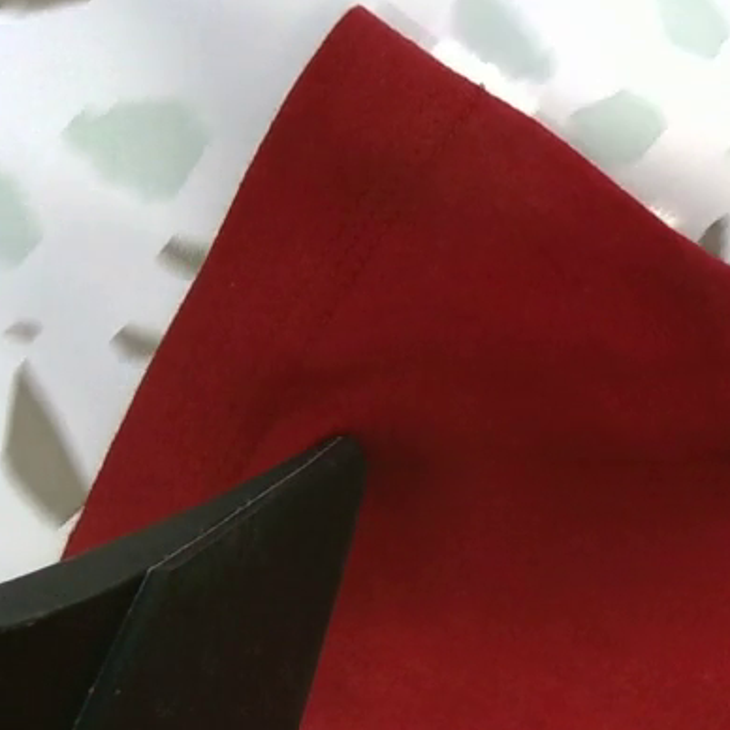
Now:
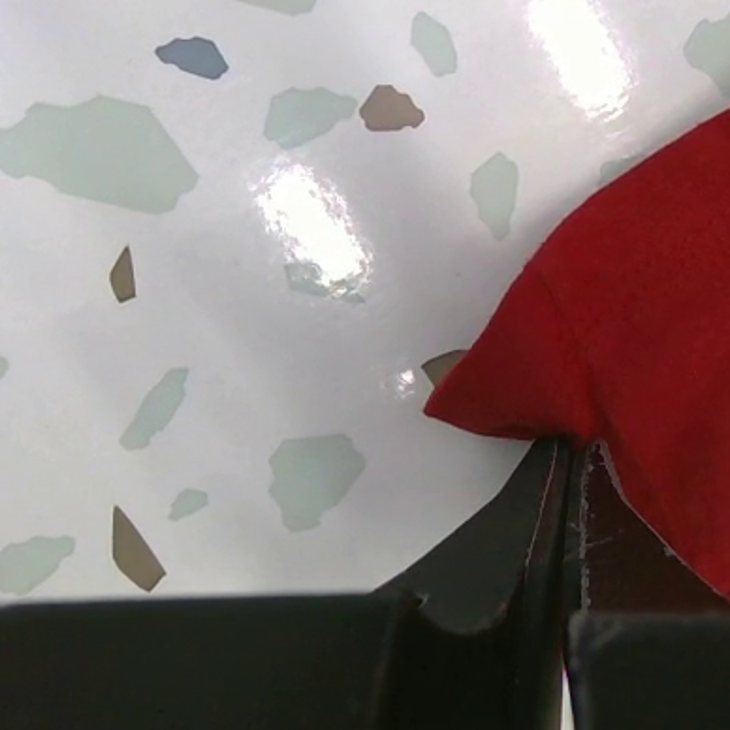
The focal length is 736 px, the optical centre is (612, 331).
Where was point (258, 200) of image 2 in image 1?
out of view
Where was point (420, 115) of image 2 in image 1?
out of view
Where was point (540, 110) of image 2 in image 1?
out of view
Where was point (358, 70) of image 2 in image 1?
out of view
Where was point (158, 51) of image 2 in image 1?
out of view
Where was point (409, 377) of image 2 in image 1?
out of view
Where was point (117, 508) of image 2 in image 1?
out of view
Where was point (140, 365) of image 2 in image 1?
out of view
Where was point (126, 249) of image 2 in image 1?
out of view
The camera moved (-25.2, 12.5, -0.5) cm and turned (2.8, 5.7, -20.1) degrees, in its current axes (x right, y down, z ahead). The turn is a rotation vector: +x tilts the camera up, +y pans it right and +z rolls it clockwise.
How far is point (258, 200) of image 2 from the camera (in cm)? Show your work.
Same point in image 1: out of view, so can't triangulate
Estimated depth ≈ 13.5 cm
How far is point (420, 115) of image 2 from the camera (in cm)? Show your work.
Same point in image 1: out of view, so can't triangulate
Estimated depth ≈ 13.6 cm
